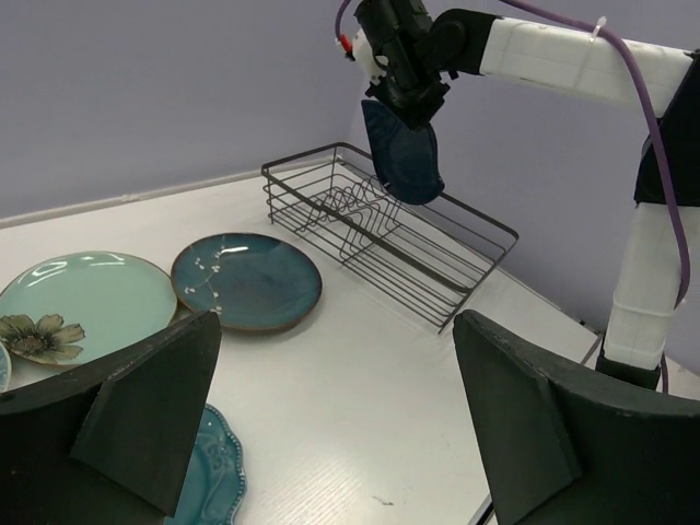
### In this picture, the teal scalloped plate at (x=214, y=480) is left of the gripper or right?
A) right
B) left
B

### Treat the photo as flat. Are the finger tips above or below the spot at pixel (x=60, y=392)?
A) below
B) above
B

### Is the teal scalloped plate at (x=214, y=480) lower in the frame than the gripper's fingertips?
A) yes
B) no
A

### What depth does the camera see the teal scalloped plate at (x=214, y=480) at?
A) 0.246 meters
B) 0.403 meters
B

